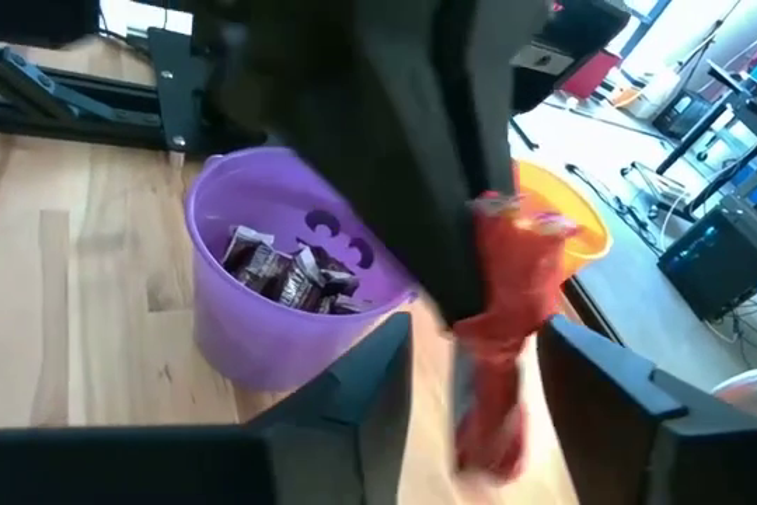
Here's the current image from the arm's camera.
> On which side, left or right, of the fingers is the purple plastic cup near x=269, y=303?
left
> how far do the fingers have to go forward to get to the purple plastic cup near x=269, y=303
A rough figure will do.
roughly 11 cm
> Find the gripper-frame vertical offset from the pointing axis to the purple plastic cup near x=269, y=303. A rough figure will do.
down by 5 cm
